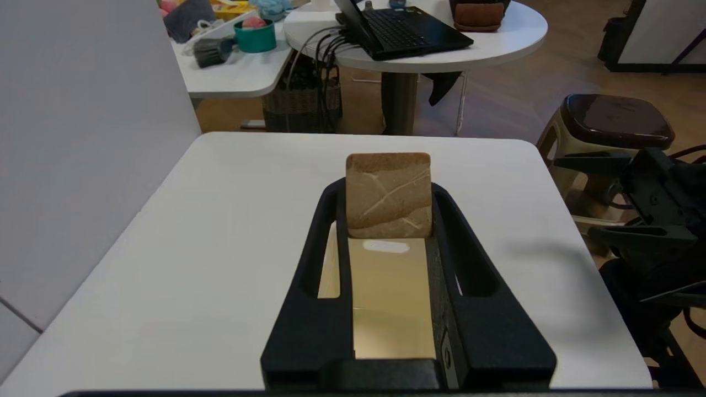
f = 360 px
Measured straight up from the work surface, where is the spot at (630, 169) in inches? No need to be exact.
About 5 inches
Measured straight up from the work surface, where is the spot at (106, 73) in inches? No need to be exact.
About 7 inches
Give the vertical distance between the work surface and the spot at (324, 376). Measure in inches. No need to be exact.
About 11 inches
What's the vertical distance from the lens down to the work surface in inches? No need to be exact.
About 14 inches
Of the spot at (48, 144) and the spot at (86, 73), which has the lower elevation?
The spot at (48, 144)
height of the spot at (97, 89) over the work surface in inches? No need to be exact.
About 7 inches
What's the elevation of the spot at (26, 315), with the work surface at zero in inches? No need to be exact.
About 1 inch
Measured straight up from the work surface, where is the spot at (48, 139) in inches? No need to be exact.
About 6 inches
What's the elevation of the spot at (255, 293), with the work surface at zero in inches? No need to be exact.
About 0 inches
